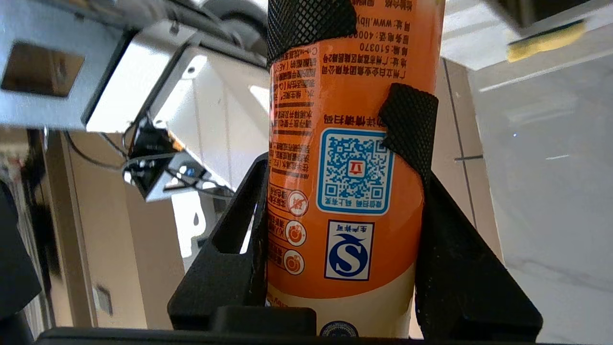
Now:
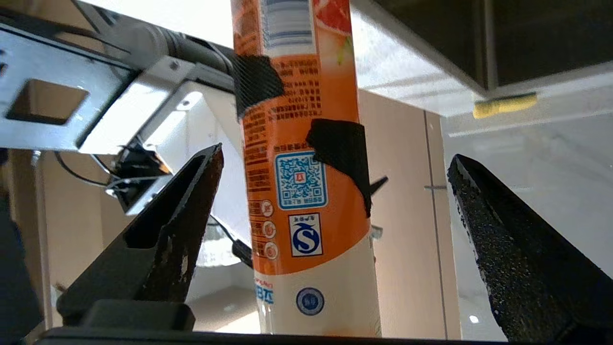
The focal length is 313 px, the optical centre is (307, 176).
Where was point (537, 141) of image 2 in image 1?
[585, 82]
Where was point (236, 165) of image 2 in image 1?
[250, 130]
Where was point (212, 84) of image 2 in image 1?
[217, 49]
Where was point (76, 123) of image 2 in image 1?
[79, 95]
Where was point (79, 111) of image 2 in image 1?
[79, 80]
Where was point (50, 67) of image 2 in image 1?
[37, 26]
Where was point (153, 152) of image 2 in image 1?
[165, 130]
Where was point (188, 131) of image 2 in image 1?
[197, 101]
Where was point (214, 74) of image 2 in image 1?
[219, 40]
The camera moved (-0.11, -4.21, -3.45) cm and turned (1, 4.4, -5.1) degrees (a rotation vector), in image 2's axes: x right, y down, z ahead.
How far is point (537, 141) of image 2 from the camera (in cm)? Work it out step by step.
In image 1: (585, 82)
Lens distortion: small
Without the rotation = (585, 82) rotated by (-1, -4.4, 5.1) degrees = (550, 116)
Disparity in y = 116 - 141 = -25 px
Pixels from centre = 116 - 176 = -60 px
Depth = (focal length * move down - pixels from centre * move ahead) / disparity = (313 * (-4.21) - (-60) * (-3.45)) / (-25) = (-1317.73 - 207) / (-25) = -1524.73 / (-25) = 61.0 cm
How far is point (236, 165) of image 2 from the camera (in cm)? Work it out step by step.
In image 1: (250, 130)
Lens distortion: small
Without the rotation = (250, 130) rotated by (-1, -4.4, 5.1) degrees = (229, 129)
Disparity in y = 129 - 165 = -36 px
Pixels from centre = 129 - 176 = -47 px
Depth = (focal length * move down - pixels from centre * move ahead) / disparity = (313 * (-4.21) - (-47) * (-3.45)) / (-36) = (-1317.73 - 162.15) / (-36) = -1479.88 / (-36) = 41.1 cm
